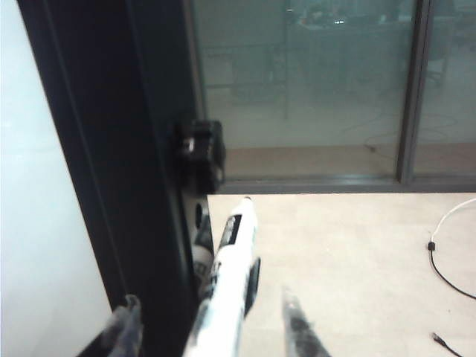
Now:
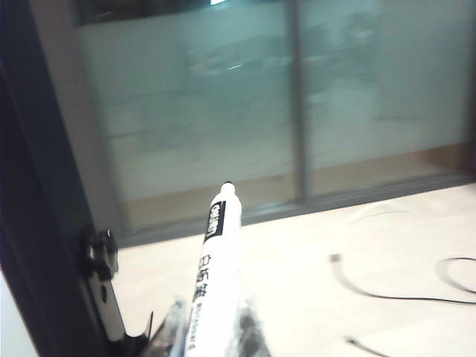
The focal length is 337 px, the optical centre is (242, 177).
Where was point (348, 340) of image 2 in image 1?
[433, 337]
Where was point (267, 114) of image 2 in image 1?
[374, 75]
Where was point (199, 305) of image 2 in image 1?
on the gripper
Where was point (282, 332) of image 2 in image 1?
[356, 312]
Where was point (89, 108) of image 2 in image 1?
[189, 55]
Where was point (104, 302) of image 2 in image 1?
[197, 228]
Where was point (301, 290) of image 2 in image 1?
[384, 273]
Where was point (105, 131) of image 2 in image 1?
[201, 80]
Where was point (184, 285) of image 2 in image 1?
[258, 243]
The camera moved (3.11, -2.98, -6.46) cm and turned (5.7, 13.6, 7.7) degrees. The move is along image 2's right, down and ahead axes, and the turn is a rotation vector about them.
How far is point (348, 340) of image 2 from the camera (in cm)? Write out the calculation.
Same point in image 1: (433, 337)
Lens distortion: small
With the camera's turn undone = (433, 337) rotated by (-5.7, -13.6, -7.7) degrees = (364, 340)
Shift in x = 364 - 348 = 16 px
Pixels from centre = 364 - 242 = 122 px
Depth = (focal length * move right - pixels from centre * move ahead) / shift = (337 * 3.11 - 122 * (-6.46)) / 16 = (1048.07 - (-788.12)) / 16 = 1836.19 / 16 = 114.8 cm
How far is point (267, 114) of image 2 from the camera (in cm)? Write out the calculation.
Same point in image 1: (374, 75)
Lens distortion: small
With the camera's turn undone = (374, 75) rotated by (-5.7, -13.6, -7.7) degrees = (275, 105)
Shift in y = 105 - 114 = -9 px, too small to triangulate
Depth: about 179.4 cm
